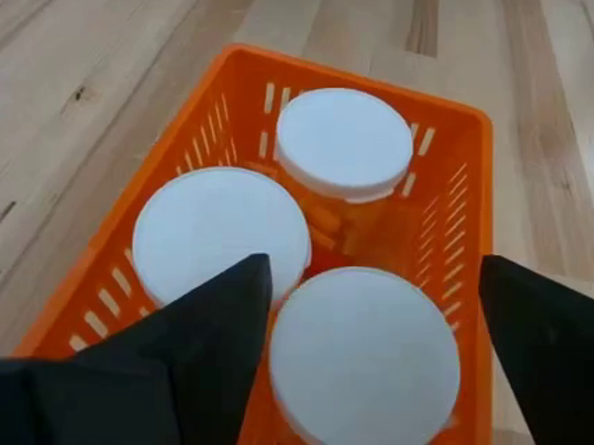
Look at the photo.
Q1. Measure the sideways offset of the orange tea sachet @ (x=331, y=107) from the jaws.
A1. I can't answer that: there isn't an orange tea sachet in the photo.

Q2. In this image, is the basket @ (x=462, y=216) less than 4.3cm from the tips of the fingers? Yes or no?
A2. No

